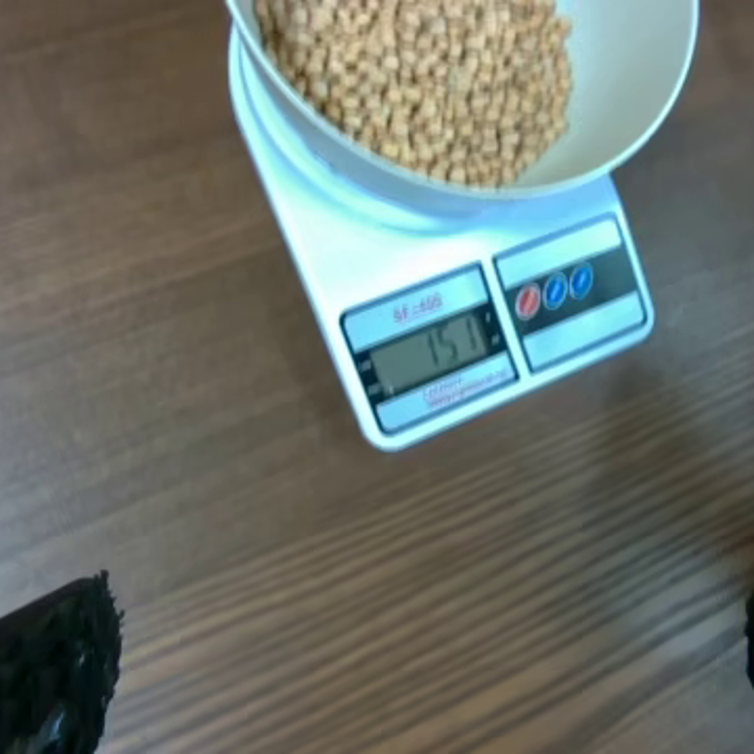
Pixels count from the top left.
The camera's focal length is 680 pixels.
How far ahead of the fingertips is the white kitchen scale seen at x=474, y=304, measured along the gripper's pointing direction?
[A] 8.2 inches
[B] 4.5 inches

[A]

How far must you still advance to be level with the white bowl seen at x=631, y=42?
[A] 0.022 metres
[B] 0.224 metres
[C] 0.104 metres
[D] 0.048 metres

[B]

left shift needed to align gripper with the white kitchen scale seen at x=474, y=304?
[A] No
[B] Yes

[A]

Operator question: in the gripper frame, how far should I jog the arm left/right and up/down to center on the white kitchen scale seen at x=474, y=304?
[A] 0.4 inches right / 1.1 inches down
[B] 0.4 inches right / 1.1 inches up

[A]

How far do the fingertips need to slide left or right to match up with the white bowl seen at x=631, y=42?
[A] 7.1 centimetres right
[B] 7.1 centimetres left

[A]

